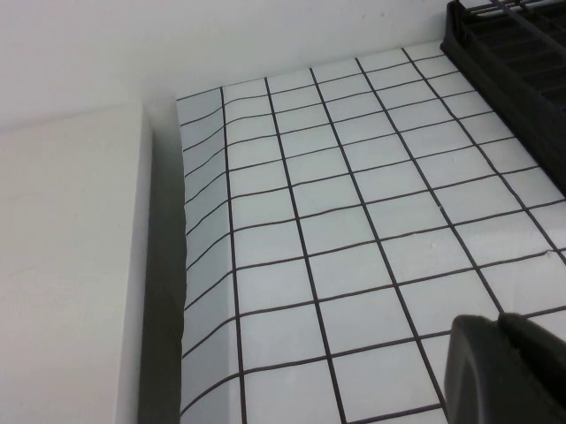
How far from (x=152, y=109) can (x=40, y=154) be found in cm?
12.8

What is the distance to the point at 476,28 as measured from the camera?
56.7 cm

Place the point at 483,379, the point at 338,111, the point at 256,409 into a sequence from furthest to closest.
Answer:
the point at 338,111 → the point at 256,409 → the point at 483,379

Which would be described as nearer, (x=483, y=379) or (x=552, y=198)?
(x=483, y=379)

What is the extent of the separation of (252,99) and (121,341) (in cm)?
30.8

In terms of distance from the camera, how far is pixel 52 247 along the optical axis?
41.4cm

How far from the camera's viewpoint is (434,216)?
14.72 inches

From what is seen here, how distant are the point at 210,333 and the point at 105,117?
1.107 ft

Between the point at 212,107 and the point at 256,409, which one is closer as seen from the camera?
the point at 256,409

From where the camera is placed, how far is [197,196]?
0.45m

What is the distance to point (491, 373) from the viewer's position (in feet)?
0.29

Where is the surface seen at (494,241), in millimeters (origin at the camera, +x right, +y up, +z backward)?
(134, -16, -346)

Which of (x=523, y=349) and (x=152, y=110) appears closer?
(x=523, y=349)

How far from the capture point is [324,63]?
598mm

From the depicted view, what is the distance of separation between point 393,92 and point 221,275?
27.1 centimetres

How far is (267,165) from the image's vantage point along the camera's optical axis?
457mm

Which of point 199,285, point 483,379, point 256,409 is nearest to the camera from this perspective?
point 483,379

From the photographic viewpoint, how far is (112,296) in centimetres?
36.4

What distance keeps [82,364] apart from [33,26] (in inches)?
14.32

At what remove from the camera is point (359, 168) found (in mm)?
433

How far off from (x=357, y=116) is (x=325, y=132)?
0.122 ft

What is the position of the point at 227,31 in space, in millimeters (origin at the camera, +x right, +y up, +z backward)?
(-59, 193, -559)

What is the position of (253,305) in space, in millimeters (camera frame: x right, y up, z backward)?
(-20, -55, -337)
